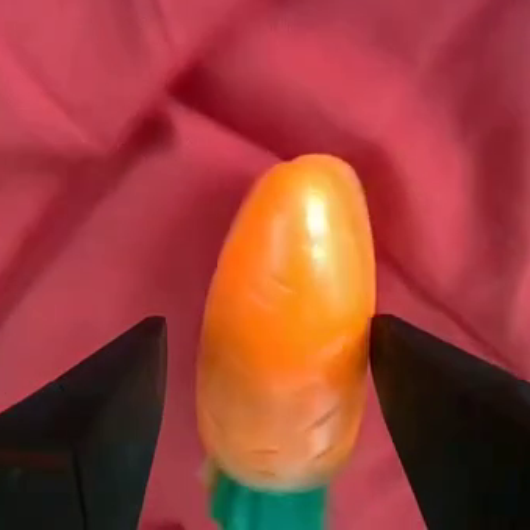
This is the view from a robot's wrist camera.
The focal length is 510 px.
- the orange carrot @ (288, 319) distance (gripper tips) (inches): 0.5
